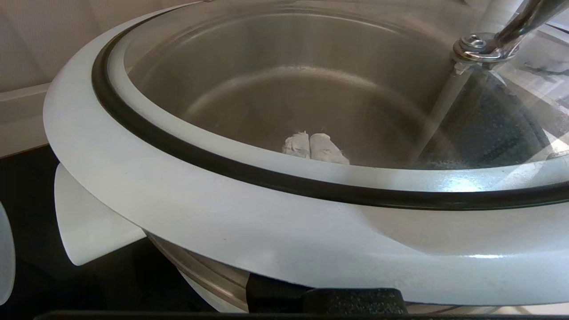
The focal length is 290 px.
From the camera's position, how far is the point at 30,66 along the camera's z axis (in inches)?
12.83

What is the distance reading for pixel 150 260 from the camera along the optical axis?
243 mm

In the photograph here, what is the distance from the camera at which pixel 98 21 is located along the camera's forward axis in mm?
336

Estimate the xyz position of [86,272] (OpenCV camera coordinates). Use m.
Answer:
(-0.162, 0.089, 0.234)

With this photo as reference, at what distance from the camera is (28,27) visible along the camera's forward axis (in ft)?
1.00

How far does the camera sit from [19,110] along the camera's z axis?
32.0 cm

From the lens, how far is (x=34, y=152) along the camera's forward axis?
309 millimetres

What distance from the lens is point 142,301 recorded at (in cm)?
22.3

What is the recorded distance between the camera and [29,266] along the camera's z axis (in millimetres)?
233

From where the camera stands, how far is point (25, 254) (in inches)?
9.42

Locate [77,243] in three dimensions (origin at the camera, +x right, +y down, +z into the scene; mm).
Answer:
(-121, 46, 166)
